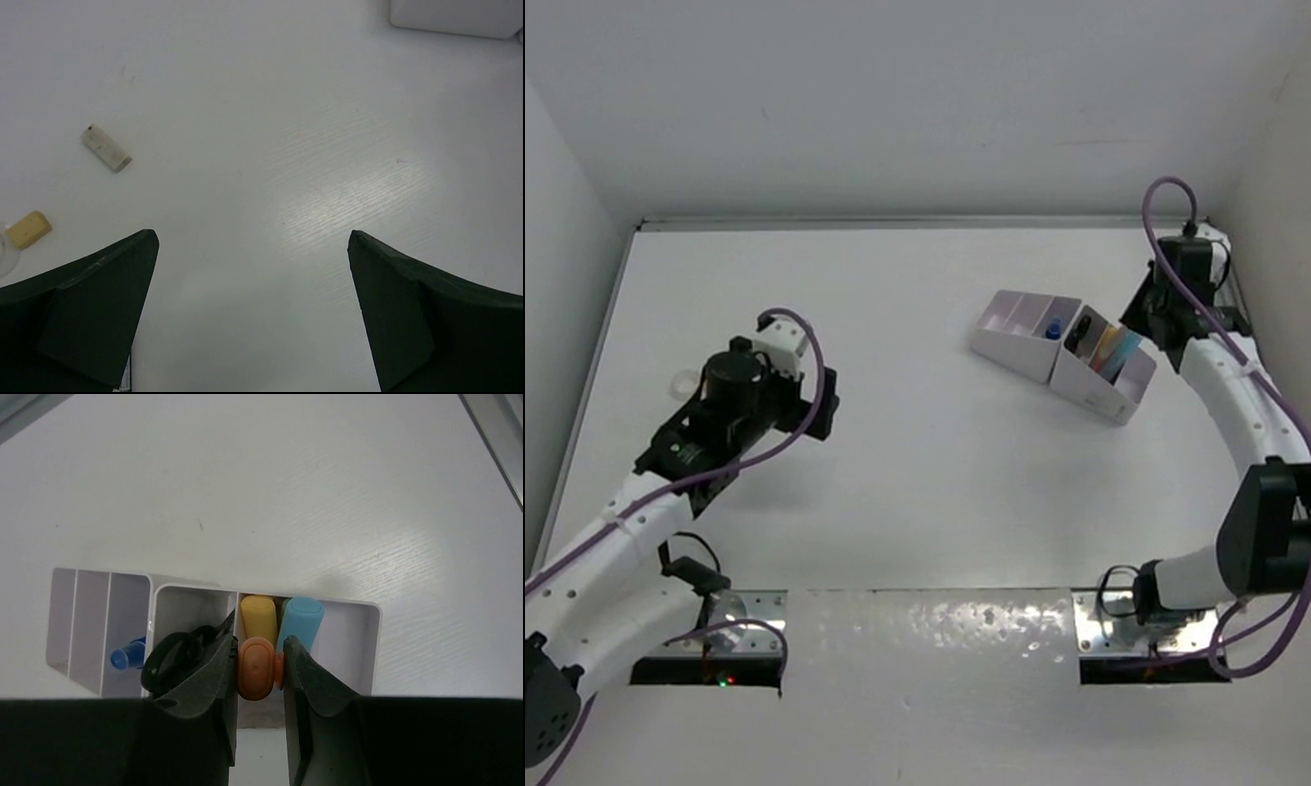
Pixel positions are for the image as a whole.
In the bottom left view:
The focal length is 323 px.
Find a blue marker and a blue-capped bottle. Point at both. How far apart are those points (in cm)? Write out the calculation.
Blue marker: pixel (299, 623), depth ≈ 18.9 cm
Blue-capped bottle: pixel (125, 657), depth ≈ 20.9 cm
Offset across the image ≈ 11.4 cm
Depth offset = 20.9 - 18.9 = 2.0 cm
Straight-line distance = √(offset across the image² + depth offset²) = √(11.4² + 2.0²) = 11.6 cm
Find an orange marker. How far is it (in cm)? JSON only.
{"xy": [258, 672], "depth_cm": 12.1}
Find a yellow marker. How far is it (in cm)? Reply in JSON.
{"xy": [258, 618], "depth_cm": 21.0}
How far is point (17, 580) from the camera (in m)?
0.386
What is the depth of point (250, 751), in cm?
32.6
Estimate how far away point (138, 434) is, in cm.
35.2
